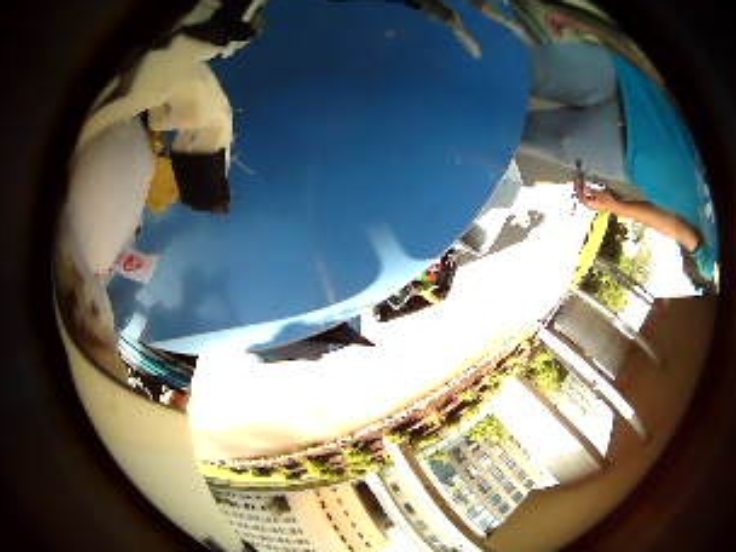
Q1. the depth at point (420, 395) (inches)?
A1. I'd say 135.8 in.

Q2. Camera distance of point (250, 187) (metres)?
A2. Around 0.144 m.

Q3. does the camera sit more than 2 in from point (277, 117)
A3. Yes

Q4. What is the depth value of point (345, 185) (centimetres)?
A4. 17.7 cm, roughly.

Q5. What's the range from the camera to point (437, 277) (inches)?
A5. I'd estimate 42.4 in.

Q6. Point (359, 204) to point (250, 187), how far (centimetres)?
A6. roughly 11.5 cm

